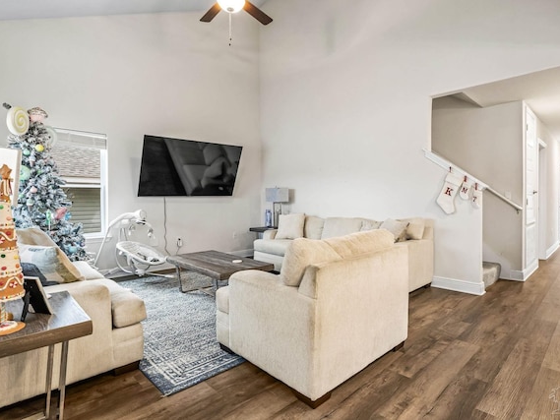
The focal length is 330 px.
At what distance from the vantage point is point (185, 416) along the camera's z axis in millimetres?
1804

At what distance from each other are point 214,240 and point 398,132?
12.2 ft

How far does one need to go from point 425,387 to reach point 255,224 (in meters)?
5.13

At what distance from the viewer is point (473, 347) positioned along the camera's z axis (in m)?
2.57

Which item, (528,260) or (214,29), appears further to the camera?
(214,29)

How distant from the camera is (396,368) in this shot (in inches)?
89.6

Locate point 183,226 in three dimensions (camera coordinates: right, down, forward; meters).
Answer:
(-1.68, 0.29, 5.81)

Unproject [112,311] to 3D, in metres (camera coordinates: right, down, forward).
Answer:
(-1.09, 0.66, 2.19)

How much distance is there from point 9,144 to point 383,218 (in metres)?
4.79

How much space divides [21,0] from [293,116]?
160 inches

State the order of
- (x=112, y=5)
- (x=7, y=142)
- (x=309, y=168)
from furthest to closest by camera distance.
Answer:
(x=309, y=168) → (x=112, y=5) → (x=7, y=142)

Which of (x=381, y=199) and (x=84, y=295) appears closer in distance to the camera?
(x=84, y=295)

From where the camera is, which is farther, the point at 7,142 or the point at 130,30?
the point at 130,30

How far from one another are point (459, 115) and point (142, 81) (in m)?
5.04

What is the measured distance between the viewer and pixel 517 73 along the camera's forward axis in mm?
3616

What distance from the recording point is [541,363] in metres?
2.30

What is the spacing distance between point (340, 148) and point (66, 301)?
4560 mm

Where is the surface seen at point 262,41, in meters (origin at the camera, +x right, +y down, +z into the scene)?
(-0.36, -3.47, 6.80)

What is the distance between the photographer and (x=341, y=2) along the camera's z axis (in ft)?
17.8

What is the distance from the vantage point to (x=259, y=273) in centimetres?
225

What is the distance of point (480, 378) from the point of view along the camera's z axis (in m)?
2.14

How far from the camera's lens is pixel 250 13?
3720 mm

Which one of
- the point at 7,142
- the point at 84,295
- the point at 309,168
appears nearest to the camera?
the point at 84,295
